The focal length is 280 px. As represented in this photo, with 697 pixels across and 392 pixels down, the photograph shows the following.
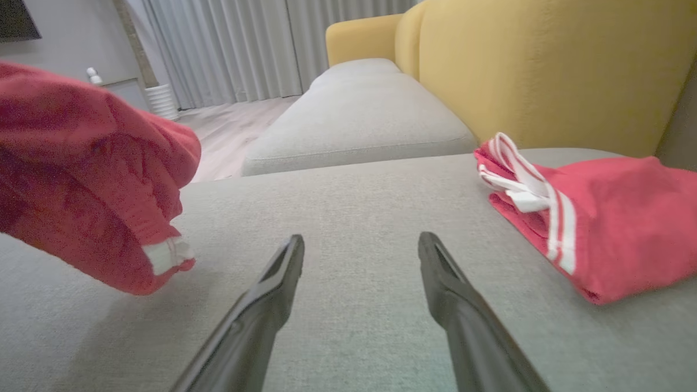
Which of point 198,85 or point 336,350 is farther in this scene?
point 198,85

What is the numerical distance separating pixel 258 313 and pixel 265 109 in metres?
3.364

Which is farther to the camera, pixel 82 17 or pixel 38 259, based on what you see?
pixel 82 17

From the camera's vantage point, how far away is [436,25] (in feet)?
3.662

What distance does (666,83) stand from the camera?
1.532 ft

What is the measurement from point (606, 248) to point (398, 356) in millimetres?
155

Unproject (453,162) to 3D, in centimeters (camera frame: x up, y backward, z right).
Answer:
(4.5, -39.1, 14.5)

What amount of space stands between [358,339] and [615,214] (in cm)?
21.1

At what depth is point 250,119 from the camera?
2815 millimetres

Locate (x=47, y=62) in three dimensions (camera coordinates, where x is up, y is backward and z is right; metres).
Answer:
(1.051, -2.238, -2.357)

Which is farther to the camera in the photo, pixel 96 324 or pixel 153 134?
pixel 96 324

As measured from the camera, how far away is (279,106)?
319.8 centimetres

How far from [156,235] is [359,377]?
153 millimetres

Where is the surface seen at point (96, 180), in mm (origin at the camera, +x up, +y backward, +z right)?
(9, -163, -144)

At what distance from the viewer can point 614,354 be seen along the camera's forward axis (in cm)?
14.4

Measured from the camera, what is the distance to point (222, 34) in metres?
3.497

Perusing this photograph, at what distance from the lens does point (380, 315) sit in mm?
183

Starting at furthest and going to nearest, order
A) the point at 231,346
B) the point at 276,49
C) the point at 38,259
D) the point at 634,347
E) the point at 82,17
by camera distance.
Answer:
the point at 276,49 → the point at 82,17 → the point at 38,259 → the point at 634,347 → the point at 231,346

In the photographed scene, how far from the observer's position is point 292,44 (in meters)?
3.564

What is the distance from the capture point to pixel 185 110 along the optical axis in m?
3.883

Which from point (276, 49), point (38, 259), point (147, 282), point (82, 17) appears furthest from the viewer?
point (276, 49)

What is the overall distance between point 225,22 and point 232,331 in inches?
164.46

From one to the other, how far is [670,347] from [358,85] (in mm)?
1153
